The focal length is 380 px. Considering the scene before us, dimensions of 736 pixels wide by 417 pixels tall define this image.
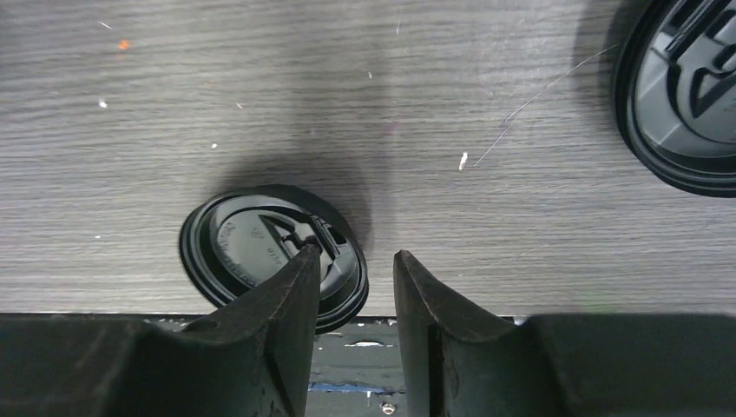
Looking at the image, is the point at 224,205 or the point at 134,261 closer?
the point at 224,205

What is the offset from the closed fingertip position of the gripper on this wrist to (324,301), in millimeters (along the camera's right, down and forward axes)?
(-18, 29, 49)

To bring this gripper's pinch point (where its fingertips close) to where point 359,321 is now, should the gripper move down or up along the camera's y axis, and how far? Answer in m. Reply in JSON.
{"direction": "down", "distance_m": 0.045}

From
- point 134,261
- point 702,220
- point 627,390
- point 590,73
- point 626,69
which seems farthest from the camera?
point 134,261

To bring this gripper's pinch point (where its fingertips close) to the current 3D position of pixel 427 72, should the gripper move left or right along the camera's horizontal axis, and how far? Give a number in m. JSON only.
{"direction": "right", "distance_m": 0.028}

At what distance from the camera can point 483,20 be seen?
0.446ft

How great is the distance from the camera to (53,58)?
153mm

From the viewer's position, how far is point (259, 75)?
151mm

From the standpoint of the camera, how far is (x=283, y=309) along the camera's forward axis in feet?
0.287

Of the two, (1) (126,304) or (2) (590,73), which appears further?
(1) (126,304)

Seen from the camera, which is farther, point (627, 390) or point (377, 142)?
point (377, 142)

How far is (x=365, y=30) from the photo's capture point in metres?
0.140

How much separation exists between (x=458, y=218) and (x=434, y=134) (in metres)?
0.044

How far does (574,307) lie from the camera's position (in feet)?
0.672

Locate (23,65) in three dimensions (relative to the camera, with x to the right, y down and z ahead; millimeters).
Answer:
(-142, -62, 155)

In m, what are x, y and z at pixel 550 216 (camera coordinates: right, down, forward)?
(0.088, 0.002, 0.176)

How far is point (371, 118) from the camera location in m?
0.158

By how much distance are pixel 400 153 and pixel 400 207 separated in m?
0.027

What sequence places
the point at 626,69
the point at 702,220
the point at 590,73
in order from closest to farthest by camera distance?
1. the point at 626,69
2. the point at 590,73
3. the point at 702,220

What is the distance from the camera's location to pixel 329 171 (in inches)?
6.76

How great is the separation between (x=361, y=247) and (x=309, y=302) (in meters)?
0.074

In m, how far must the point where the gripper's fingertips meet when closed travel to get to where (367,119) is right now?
0.058

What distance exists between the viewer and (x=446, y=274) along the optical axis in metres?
0.199

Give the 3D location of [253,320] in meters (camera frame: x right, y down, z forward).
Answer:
(-0.023, 0.023, 0.079)

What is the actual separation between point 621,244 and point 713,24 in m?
0.100

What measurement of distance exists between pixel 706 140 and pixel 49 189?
29.0 centimetres

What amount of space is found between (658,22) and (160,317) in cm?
27.7
